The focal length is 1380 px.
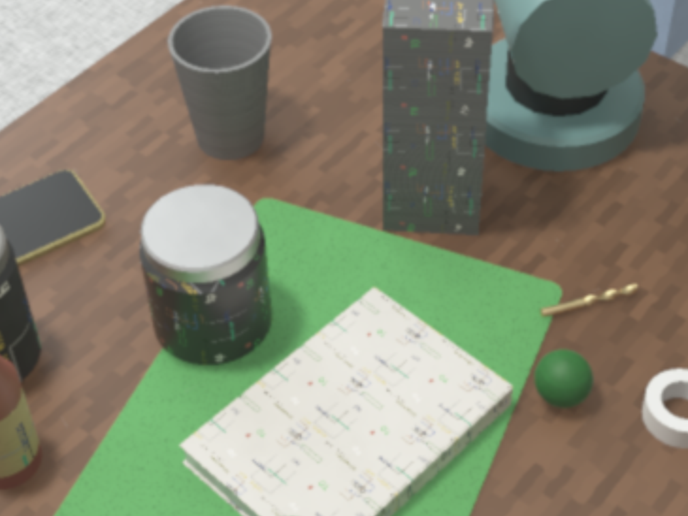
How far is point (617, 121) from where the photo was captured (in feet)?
3.591

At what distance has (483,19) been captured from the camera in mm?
920

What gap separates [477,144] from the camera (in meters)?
0.991

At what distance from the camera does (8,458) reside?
0.898 metres

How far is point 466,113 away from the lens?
970 millimetres

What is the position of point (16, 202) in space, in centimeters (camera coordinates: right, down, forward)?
(-25.9, -4.4, 108.7)

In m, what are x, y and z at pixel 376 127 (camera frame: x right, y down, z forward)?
(0.027, -0.109, 1.147)

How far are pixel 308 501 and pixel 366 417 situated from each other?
75 millimetres

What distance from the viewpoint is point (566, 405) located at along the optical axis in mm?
939

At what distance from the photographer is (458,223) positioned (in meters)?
1.055

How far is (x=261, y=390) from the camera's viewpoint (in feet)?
3.090

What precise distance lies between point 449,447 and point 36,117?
48.1cm

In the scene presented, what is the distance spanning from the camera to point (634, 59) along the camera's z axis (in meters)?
1.039

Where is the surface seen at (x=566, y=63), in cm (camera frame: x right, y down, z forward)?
(16.6, -14.6, 103.4)
